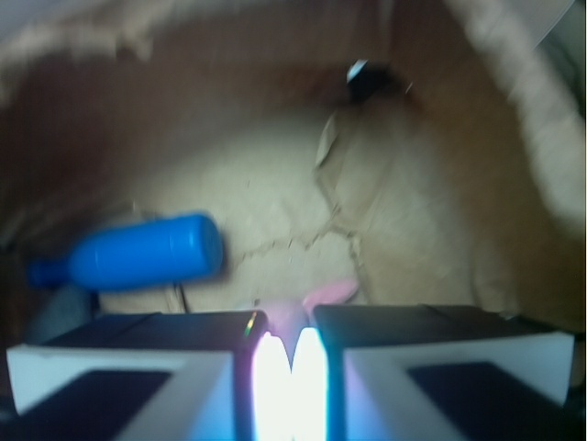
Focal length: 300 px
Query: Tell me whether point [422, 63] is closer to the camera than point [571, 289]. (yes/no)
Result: no
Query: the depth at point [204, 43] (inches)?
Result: 5.2 inches
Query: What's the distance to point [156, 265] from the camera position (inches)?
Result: 5.8 inches
